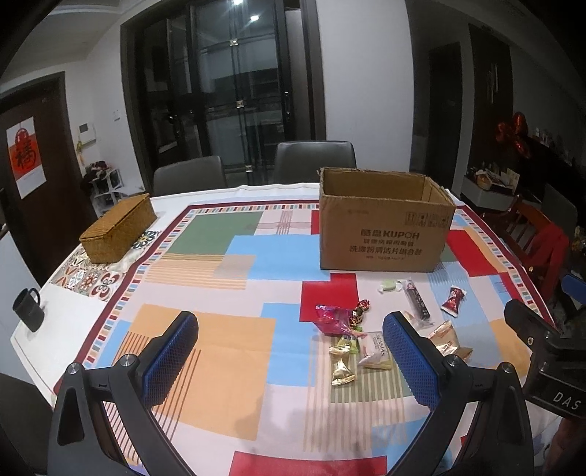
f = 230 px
- From this vantage point, how far off is the cardboard box at [384, 234]?
[1] 23.4 cm [2] 35.0 cm
- 2
- From this vantage point, how far off is the surface at [159, 163]?
[1] 177.9 cm [2] 537.0 cm [3] 309.1 cm
- 1
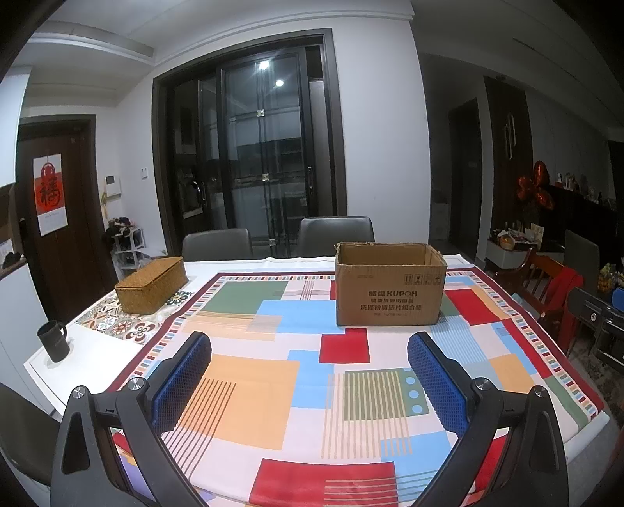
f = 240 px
- From this vantage point, how far off is the surface at [129, 169]?
[1] 167.9 cm [2] 98.0 cm
- 1
- From this vantage point, how far off is the desk at [117, 351]?
[1] 20.2 cm [2] 43.5 cm [3] 93.6 cm
- 2
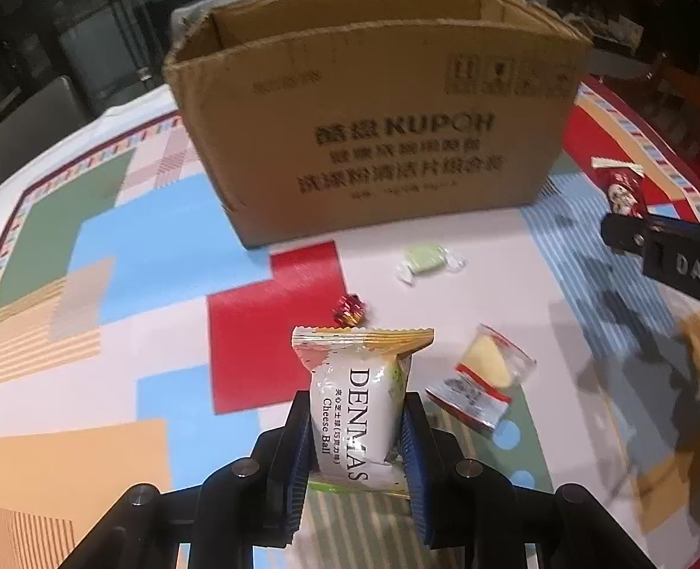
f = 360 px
- From this vantage point, how far off is the green wrapped candy at [427, 259]?
[1] 11.9 cm [2] 44.2 cm [3] 23.0 cm [4] 6.2 cm
- 3
- From this vantage point, how far off is the surface at [247, 273]?
[1] 24.7 cm [2] 37.6 cm
- 1
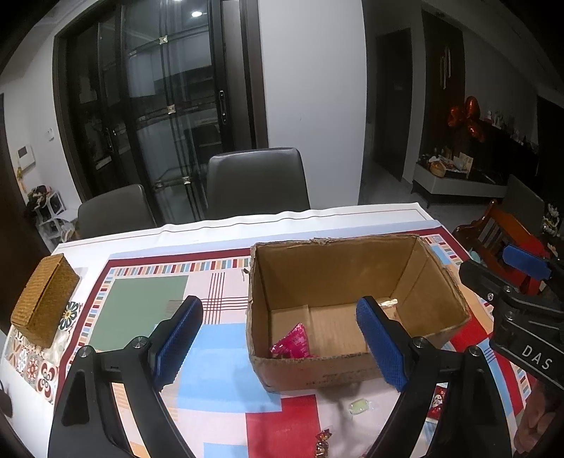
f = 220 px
- From this vantage point, how far off is the open box at [356, 366]?
[1] 32.2 cm [2] 17.4 cm
- 2
- From this vantage point, how far off is the pink foil snack packet at [294, 344]?
[1] 38.8 cm [2] 58.5 cm [3] 25.8 cm
- 3
